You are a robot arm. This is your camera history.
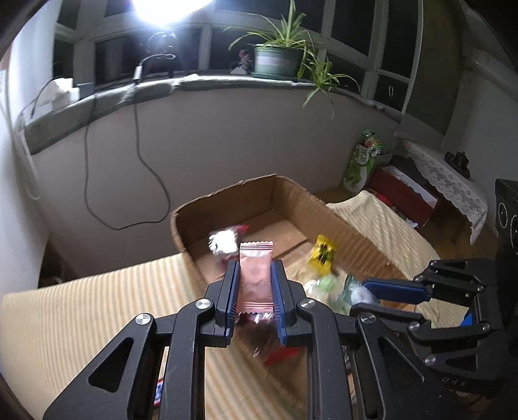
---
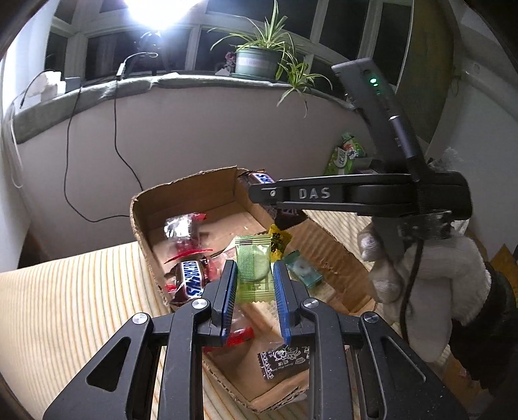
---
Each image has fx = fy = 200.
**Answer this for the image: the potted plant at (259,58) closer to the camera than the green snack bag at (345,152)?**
Yes.

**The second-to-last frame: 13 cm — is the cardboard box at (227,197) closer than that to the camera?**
No.

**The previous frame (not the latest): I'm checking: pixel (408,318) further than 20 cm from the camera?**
No.

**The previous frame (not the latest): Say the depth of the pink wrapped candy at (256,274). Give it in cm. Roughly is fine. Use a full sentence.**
Measured from the camera, the pink wrapped candy at (256,274) is 12 cm away.

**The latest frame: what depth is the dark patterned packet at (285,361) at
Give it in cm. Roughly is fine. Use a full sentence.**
From the lens, the dark patterned packet at (285,361) is about 14 cm away.

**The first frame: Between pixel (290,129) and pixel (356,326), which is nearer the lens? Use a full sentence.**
Depth-wise, of pixel (356,326) and pixel (290,129), the nearer is pixel (356,326).

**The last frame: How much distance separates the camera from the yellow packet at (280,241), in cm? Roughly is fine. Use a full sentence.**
The distance from the camera to the yellow packet at (280,241) comes out to 21 cm.

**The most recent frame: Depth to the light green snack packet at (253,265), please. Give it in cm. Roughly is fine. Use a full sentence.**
The z-distance from the camera to the light green snack packet at (253,265) is 12 cm.

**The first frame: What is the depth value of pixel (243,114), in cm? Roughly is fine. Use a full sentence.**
The camera sees pixel (243,114) at a depth of 47 cm.

